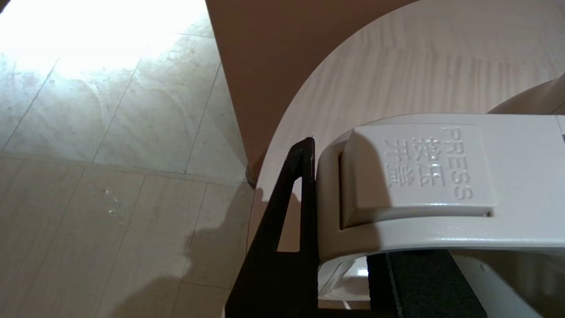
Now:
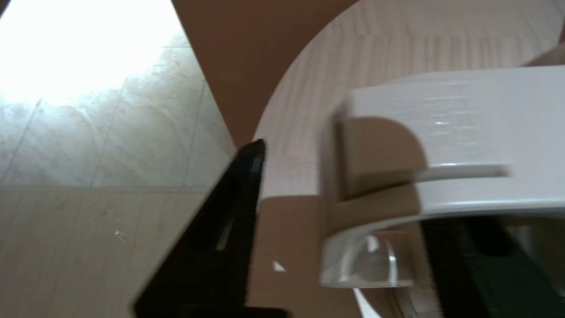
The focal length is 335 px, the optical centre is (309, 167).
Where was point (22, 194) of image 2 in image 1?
[23, 161]
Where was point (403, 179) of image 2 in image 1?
moved
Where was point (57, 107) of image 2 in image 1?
[68, 80]
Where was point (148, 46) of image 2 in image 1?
[166, 30]
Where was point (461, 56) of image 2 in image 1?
[480, 78]
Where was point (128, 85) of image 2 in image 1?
[141, 66]
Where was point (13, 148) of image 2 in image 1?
[19, 115]
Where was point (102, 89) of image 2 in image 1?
[114, 67]
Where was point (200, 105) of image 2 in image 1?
[210, 95]
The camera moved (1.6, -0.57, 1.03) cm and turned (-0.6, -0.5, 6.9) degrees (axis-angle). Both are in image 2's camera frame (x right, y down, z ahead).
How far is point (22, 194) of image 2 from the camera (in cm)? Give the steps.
Same point in image 1: (23, 161)
Lens distortion: small
Corrected for the turn = (23, 161) rotated by (0.6, 0.5, -6.9) degrees = (29, 192)
Disparity in x = 29 - 22 = 7 px, too small to triangulate
Depth by eye ~ 113.1 cm
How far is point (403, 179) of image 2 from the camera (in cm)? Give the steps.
Same point in image 1: it moved, so can't triangulate
Depth by eye ~ 7.7 cm
